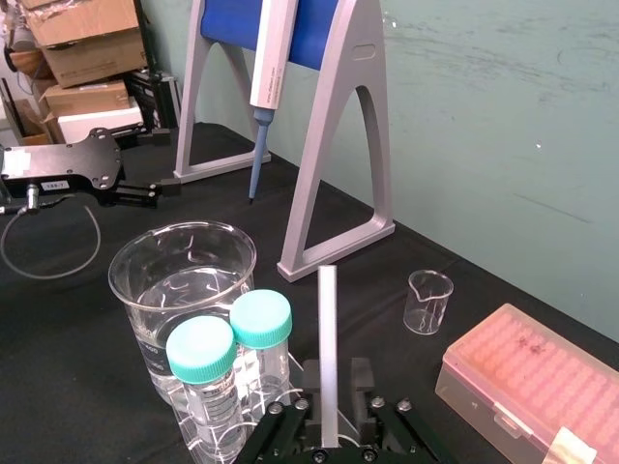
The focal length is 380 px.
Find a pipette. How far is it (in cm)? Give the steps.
Location: (278, 14)
Edges: (250, 98), (279, 102)
Size in the image = √((279 - 250)² + (102 - 98)²) = 29 px
Actual size ≈ 2.8 cm
Distance = focal length · actual size / size in the image = 380 · 2.8 / 29 = 36.7 cm
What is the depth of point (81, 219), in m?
0.504
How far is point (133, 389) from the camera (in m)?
0.304
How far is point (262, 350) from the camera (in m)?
0.206
